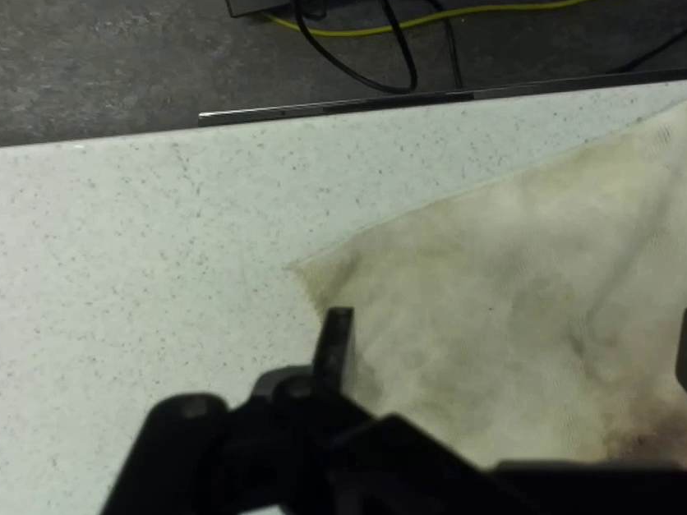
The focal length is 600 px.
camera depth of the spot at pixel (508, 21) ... 1.126 m
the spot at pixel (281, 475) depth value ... 0.118 m
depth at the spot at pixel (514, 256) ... 0.329 m
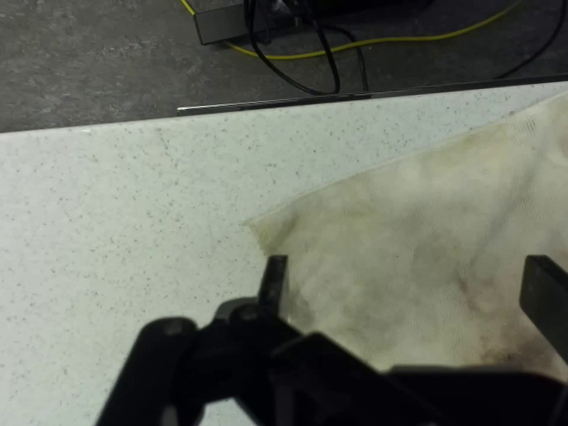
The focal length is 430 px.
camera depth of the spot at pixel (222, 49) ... 1.154 m
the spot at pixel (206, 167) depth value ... 0.311 m
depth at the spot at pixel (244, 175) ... 0.312 m
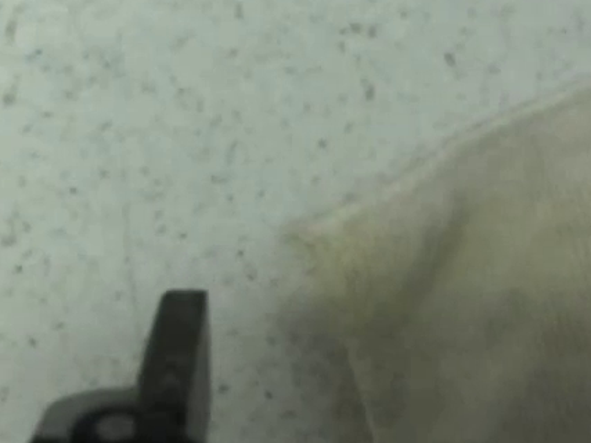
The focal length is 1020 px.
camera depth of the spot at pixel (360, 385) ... 0.207 m
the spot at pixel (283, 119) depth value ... 0.198 m
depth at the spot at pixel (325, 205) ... 0.202 m
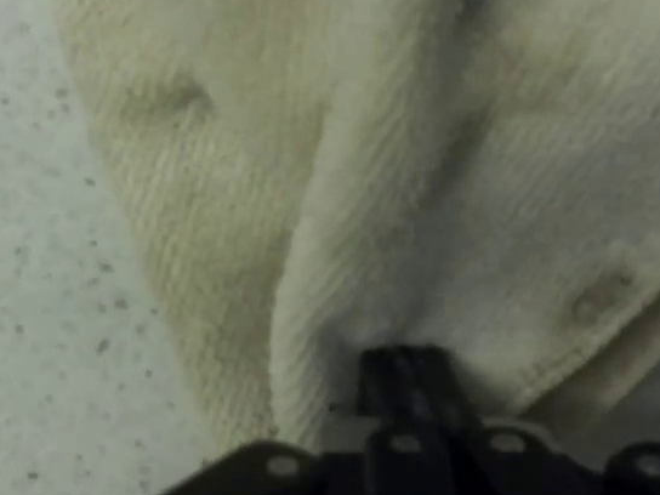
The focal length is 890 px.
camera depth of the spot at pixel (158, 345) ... 0.178 m
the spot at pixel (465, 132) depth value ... 0.152 m
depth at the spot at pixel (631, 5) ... 0.144 m
